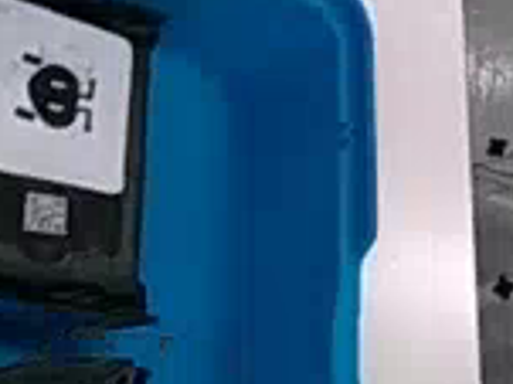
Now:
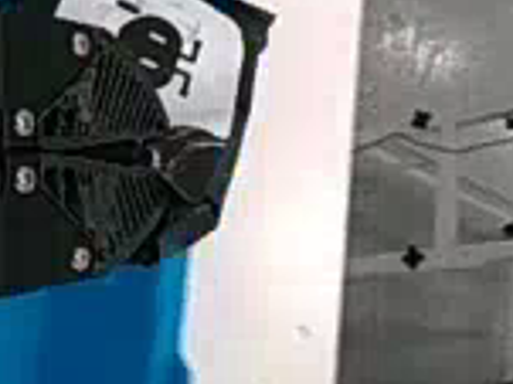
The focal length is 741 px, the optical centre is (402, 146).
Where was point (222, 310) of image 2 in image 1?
[372, 378]
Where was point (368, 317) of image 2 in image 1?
hidden
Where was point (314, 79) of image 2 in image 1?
[429, 128]
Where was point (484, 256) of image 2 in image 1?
out of view
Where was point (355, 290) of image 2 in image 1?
hidden
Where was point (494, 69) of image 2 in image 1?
out of view
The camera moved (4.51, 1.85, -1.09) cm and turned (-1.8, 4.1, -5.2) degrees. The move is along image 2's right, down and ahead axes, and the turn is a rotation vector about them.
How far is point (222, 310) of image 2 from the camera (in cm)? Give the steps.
In image 1: (372, 378)
Lens distortion: small
Corrected for the turn = (372, 378) rotated by (1.8, -4.1, 5.2) degrees = (299, 348)
Parallax in x = 299 − 222 = 77 px
Pixels from centre = 299 − 402 = -103 px
Depth = (focal length × move right − pixels from centre × move ahead) ÷ parallax = (741 × 4.51 − (-103) × (-1.09)) ÷ 77 = (3341.91 − 112.27) ÷ 77 = 3229.64 ÷ 77 = 41.9 cm
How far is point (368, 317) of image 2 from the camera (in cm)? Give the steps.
In image 1: hidden, so can't triangulate
Depth ≈ 174.7 cm
